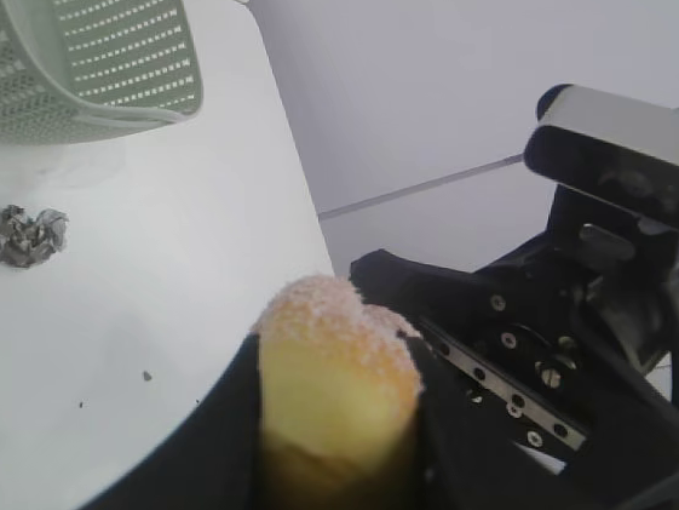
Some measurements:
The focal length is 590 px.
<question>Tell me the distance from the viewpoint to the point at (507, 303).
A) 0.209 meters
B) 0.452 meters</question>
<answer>A) 0.209 meters</answer>
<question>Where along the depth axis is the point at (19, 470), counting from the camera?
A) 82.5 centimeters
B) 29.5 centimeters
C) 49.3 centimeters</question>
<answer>B) 29.5 centimeters</answer>
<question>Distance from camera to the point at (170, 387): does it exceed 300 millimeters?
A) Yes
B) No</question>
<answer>A) Yes</answer>
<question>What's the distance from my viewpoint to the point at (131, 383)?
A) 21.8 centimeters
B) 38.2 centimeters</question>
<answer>B) 38.2 centimeters</answer>
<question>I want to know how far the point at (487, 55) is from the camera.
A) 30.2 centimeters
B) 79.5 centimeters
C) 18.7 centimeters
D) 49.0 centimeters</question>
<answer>B) 79.5 centimeters</answer>
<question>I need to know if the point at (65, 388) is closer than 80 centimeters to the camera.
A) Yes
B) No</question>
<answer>A) Yes</answer>
